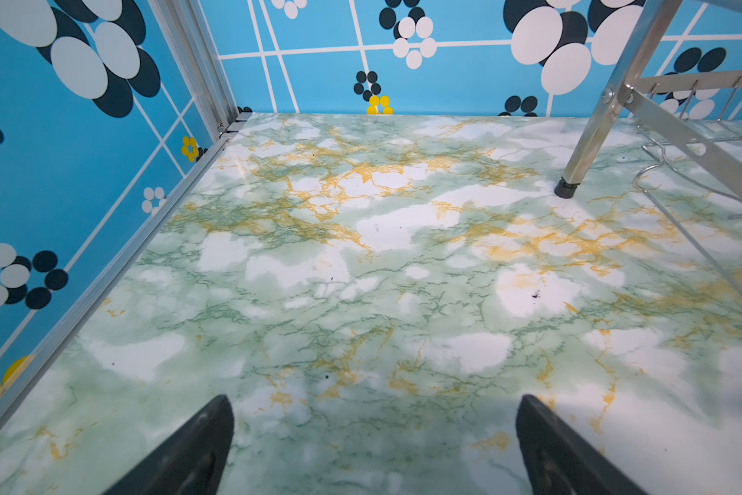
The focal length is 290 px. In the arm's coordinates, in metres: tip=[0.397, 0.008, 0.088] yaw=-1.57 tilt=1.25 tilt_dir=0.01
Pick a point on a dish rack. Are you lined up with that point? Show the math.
Dish rack: at (630, 91)
Going straight down, the gripper lands at: (374, 462)
Error right in the image ≈ 0.182 m
Error up in the image ≈ 0.180 m
Image right, in the arm's axes = (cos(yaw), sin(yaw)) = (cos(-1.57), sin(-1.57)) = (0.001, -1.000)
Image up, in the arm's axes = (-sin(yaw), cos(yaw)) = (1.000, 0.001)
Move = error right × image right + error up × image up = 0.182 × (0.001, -1.000) + 0.180 × (1.000, 0.001) = (0.180, -0.182) m
Goal = tip + move = (0.397, 0.008) + (0.180, -0.182) = (0.577, -0.174) m
Length of the move = √(0.180² + (-0.182)²) = 0.256 m
Lined up (within 0.02 m)? 0.256 ≥ 0.02, so no
